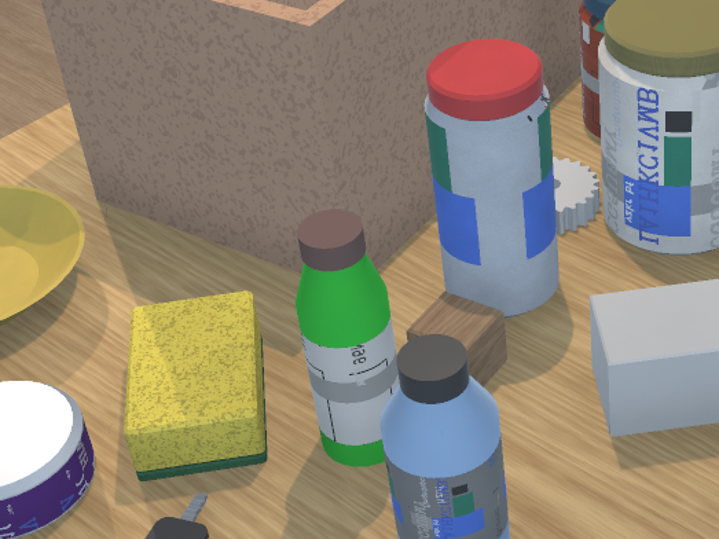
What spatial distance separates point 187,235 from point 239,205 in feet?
0.195

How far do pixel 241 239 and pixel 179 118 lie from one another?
0.266ft

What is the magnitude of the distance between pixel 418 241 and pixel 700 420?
222 millimetres

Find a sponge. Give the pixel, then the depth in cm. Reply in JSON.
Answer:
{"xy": [195, 387], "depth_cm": 77.4}

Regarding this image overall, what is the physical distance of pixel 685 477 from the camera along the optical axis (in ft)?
2.395

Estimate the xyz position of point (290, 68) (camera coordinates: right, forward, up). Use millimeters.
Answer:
(-35, 799, 103)

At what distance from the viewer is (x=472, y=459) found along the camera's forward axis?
2.150ft

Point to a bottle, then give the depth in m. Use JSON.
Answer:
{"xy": [345, 336], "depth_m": 0.713}

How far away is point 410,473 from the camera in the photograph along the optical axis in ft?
2.171

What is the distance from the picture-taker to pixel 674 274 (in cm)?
85.2

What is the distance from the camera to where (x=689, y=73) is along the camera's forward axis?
78.9 centimetres

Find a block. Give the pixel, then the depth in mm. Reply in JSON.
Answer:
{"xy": [682, 355], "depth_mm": 727}

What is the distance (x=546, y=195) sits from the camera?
80.1 cm

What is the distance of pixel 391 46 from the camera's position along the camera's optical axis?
2.741ft

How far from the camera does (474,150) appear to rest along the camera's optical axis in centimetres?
76.8

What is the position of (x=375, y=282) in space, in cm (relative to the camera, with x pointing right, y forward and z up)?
(0.8, 71.5, -0.6)
